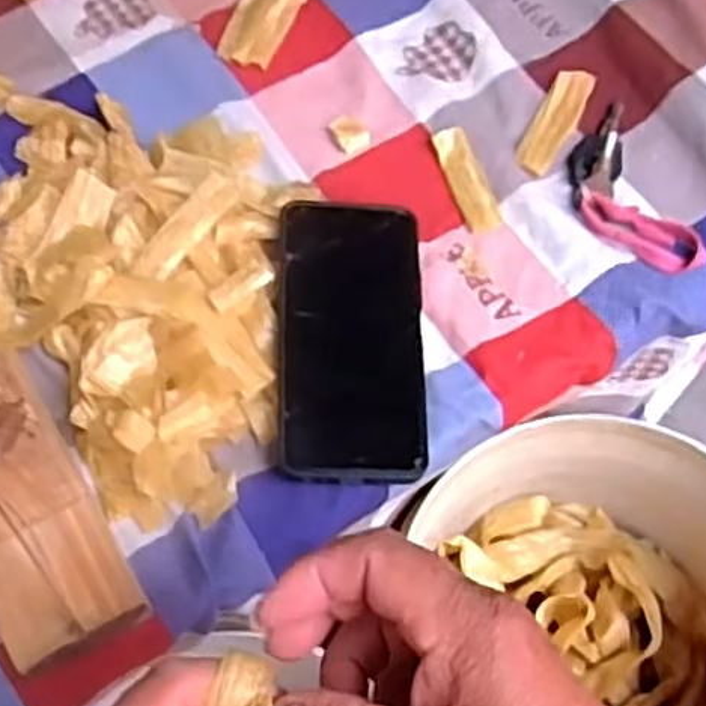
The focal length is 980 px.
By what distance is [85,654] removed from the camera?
0.45 meters

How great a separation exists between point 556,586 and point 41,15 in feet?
1.73

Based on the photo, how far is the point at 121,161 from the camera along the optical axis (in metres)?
0.58

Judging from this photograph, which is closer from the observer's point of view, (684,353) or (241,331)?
(241,331)

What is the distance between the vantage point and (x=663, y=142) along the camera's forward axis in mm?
598

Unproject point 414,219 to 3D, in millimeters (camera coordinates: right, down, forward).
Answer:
(34, -72, 568)

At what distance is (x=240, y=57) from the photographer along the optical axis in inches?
25.01

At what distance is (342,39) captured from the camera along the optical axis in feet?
2.11

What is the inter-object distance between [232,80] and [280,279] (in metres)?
0.16

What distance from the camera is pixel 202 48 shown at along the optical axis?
643 mm

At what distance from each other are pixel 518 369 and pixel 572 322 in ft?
0.14

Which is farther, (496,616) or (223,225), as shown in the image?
(223,225)

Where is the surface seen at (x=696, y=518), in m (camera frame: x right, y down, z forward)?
(0.245, 0.119, 0.694)

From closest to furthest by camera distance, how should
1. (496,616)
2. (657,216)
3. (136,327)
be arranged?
(496,616) < (136,327) < (657,216)

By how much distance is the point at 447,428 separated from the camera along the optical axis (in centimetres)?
51.5

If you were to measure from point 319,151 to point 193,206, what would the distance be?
94 millimetres

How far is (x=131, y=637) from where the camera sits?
17.94 inches

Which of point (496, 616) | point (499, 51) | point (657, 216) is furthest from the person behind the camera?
point (499, 51)

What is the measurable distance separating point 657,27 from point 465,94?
119 mm

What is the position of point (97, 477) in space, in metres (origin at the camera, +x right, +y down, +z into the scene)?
(-0.135, 0.066, 0.506)

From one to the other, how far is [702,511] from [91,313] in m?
0.43

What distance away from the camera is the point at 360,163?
23.61 inches

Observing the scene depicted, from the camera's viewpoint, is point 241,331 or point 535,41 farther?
point 535,41
